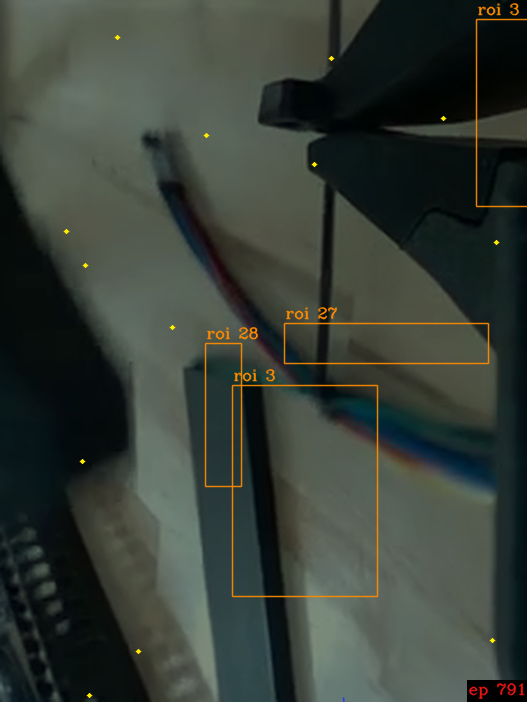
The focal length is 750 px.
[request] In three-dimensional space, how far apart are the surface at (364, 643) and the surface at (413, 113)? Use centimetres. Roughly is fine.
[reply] 24 cm
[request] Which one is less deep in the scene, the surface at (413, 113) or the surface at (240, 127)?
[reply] the surface at (413, 113)
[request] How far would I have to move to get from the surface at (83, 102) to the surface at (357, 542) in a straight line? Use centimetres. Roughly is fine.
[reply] 29 cm
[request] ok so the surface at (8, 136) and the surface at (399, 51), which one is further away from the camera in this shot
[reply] the surface at (8, 136)
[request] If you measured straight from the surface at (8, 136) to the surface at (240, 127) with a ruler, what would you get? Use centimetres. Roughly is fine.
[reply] 32 cm
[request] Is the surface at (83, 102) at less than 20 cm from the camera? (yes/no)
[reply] no
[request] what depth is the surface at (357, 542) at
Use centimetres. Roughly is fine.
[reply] 28 cm
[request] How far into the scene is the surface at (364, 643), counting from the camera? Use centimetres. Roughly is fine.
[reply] 29 cm
